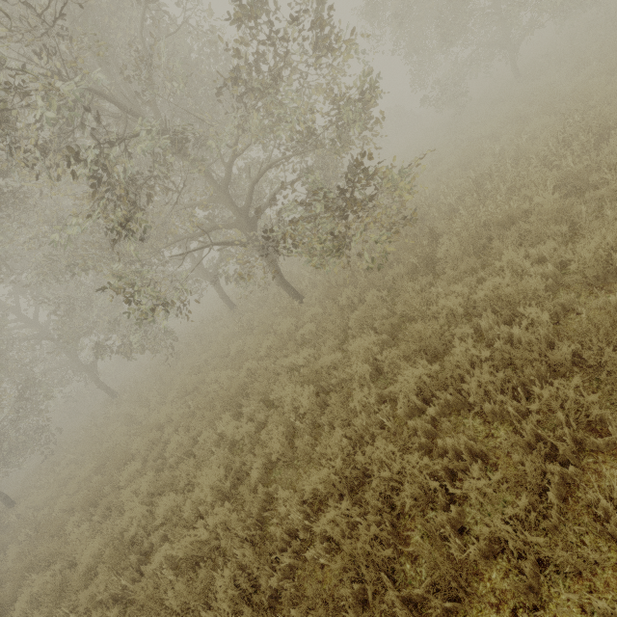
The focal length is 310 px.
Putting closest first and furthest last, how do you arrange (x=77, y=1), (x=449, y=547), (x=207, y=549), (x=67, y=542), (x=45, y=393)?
(x=449, y=547)
(x=207, y=549)
(x=77, y=1)
(x=67, y=542)
(x=45, y=393)

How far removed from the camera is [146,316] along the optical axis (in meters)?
7.61

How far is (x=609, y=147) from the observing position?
5883mm

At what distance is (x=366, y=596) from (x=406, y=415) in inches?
84.8

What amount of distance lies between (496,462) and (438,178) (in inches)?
450

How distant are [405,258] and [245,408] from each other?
17.8ft

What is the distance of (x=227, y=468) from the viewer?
6.22 metres

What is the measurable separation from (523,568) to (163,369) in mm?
16113

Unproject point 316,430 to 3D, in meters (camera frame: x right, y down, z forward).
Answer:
(0.15, 2.26, 5.71)

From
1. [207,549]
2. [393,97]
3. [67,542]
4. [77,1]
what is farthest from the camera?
[393,97]

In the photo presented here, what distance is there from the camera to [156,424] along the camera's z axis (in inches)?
392

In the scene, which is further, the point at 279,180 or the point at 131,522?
the point at 279,180

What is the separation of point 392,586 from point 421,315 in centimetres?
425

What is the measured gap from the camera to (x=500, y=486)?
323 centimetres

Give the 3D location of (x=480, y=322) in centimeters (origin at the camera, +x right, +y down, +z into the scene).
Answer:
(259, 21, 464)

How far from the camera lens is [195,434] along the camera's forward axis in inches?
322

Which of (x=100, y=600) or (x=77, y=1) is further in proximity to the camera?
(x=77, y=1)

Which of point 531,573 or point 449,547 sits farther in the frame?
point 449,547

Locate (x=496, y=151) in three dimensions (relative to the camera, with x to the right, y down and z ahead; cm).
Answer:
(583, -487, 959)

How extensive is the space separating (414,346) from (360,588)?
10.3ft

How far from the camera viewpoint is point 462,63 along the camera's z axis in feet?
55.8

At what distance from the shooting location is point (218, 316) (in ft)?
53.3

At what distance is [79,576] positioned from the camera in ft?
19.7
